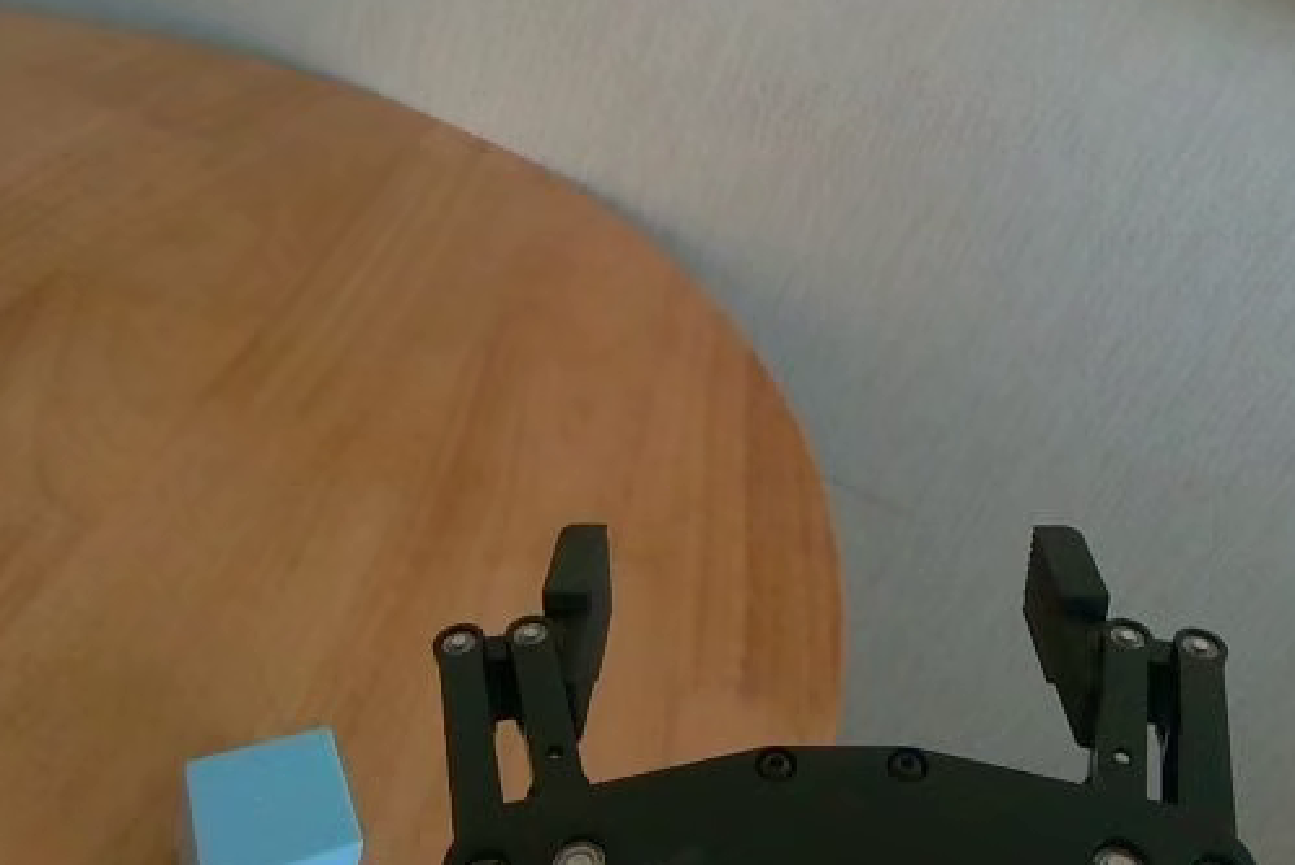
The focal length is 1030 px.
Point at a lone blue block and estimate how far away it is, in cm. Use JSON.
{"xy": [268, 822], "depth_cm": 21.0}
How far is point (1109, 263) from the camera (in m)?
0.53
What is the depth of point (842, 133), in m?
0.54
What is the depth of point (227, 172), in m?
0.47
